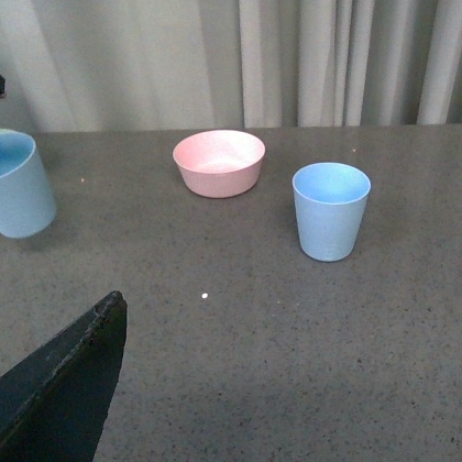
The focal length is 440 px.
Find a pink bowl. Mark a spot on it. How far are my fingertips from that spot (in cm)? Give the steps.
Where the fingertips would meet: pixel (304, 301), depth ≈ 10.0 cm
Pink bowl: pixel (219, 162), depth ≈ 63.0 cm
Ahead = object depth − fingertip depth = 63.0 − 10.0 = 53.0 cm
Right of the fingertips ≈ -8.0 cm
Down from the fingertips ≈ -8.1 cm
Total distance = √(ahead² + right² + down²) = √(53.0² + (-8.0)² + (-8.1)²) = 54.2 cm
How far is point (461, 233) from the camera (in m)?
0.497
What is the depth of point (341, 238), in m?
0.439
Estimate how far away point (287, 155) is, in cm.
66.3
